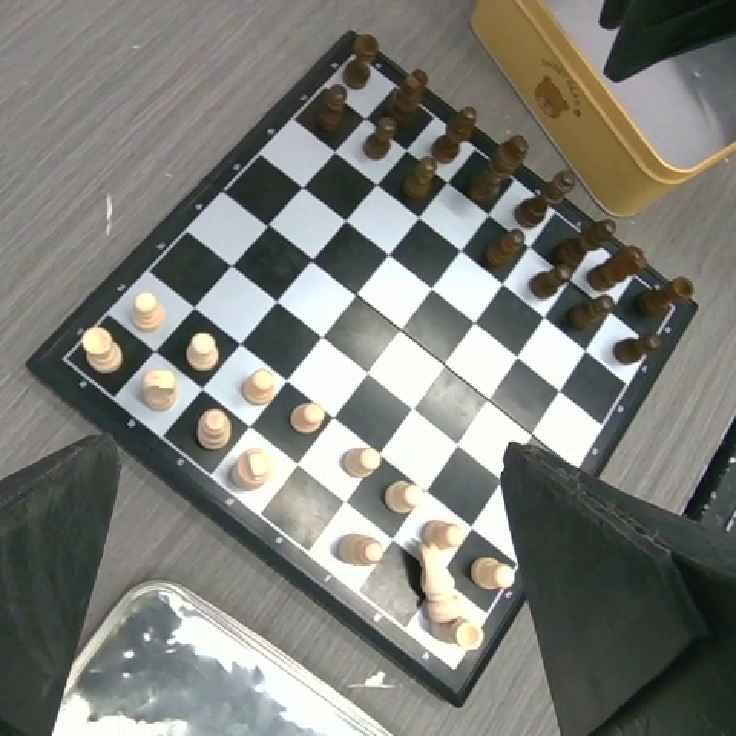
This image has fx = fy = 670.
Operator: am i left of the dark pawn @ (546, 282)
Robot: yes
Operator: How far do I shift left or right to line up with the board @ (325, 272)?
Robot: right: 0.3 inches
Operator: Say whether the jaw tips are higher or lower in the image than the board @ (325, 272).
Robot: lower
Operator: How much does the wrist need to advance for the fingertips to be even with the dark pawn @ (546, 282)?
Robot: 8.0 inches
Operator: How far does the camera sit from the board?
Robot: 14.7 inches
